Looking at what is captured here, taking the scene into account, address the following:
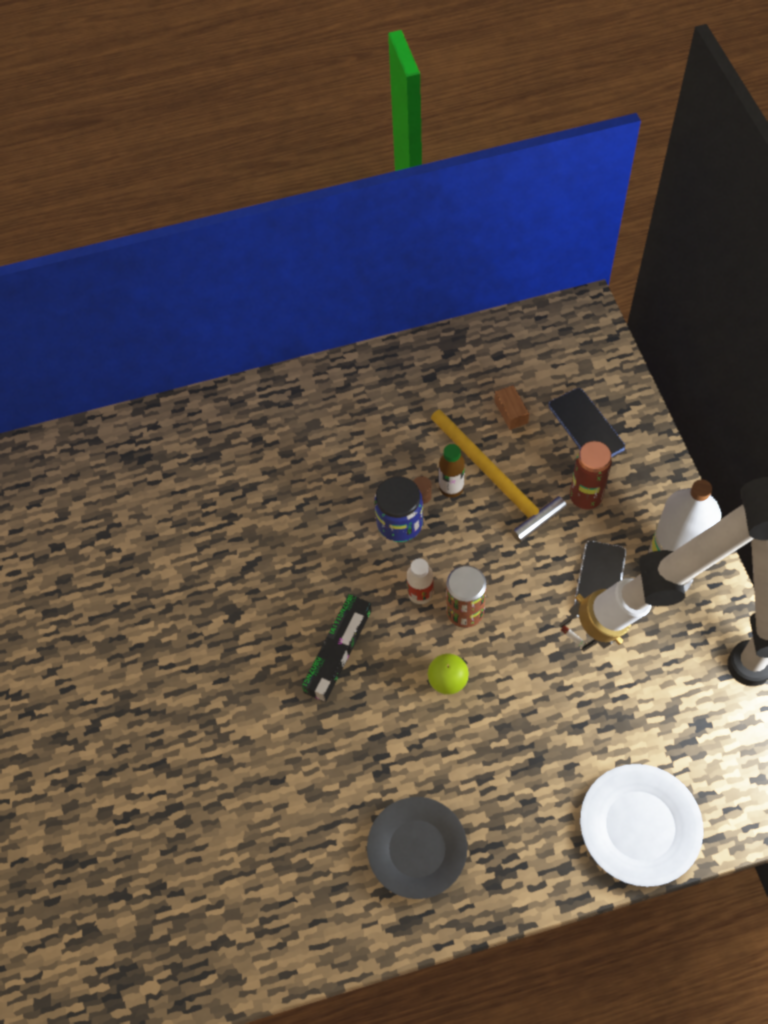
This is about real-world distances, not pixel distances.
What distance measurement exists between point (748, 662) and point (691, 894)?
1001 mm

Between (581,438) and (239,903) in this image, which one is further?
(581,438)

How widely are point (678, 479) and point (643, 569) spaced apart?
578 mm

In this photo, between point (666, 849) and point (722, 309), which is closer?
point (666, 849)

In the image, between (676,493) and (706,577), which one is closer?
(676,493)

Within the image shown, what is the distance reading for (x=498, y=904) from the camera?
178.8 cm

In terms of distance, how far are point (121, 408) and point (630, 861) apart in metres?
1.258

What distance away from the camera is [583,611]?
67.52 inches

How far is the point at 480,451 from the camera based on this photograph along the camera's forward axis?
2.150 metres

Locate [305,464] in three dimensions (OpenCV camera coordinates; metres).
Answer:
(-0.149, -0.090, 2.180)

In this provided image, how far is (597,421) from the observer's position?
7.175ft

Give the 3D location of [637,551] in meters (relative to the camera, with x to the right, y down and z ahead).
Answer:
(0.454, 0.071, 2.063)

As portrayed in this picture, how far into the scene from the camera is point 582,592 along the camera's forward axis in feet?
6.631

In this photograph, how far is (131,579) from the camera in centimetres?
208.2

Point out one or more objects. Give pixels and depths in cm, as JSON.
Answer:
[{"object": "jar", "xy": [398, 509], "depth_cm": 200.5}, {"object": "bottle", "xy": [451, 471], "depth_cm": 205.1}]

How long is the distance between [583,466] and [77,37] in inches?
120.83

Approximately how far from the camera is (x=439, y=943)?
5.788 ft

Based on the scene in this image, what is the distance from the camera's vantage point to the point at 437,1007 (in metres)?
2.571
